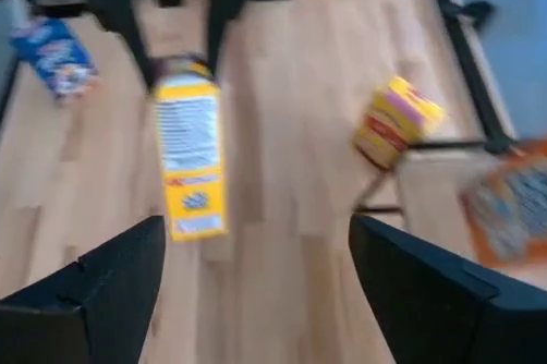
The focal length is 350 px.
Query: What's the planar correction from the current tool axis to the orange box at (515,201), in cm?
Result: right: 19.6, then down: 5.5
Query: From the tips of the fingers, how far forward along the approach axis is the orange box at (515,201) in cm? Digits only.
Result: 13.2
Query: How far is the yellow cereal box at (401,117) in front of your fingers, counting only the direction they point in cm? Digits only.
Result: 29.4
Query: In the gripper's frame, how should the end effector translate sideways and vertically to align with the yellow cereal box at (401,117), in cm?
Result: right: 18.4, then down: 2.9
